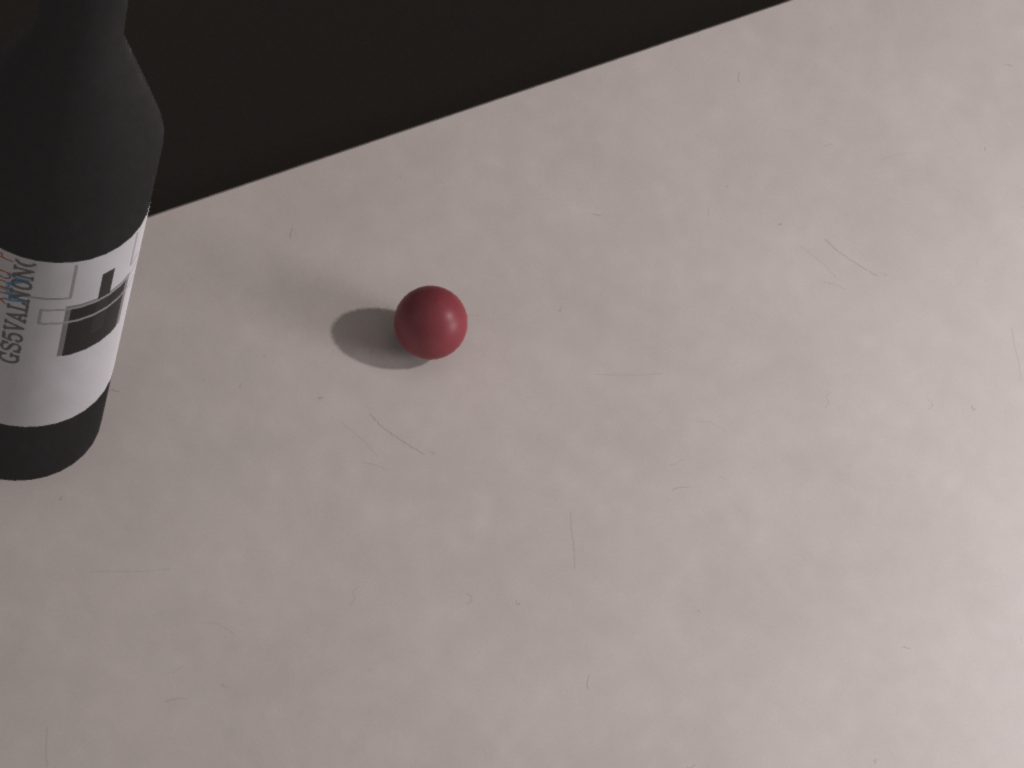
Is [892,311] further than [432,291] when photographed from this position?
Yes

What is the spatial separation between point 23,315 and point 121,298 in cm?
4.3

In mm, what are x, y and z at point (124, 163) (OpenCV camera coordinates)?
(-142, -81, 1172)

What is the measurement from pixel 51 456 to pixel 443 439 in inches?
6.80

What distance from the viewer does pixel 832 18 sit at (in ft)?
5.17

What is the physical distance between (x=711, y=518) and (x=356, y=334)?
0.17m

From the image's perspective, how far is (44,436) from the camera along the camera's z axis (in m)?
1.29

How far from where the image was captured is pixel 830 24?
61.96 inches

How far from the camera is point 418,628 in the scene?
132.0 centimetres

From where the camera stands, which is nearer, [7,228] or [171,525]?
[7,228]

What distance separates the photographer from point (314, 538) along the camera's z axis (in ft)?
4.38

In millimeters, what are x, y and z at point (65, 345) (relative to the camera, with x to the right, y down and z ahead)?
(-173, -15, 1245)

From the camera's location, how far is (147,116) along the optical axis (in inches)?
46.40

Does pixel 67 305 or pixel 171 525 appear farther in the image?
pixel 171 525

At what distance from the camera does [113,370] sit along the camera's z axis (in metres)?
1.36

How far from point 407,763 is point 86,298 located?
228 millimetres

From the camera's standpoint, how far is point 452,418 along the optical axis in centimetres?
138.5
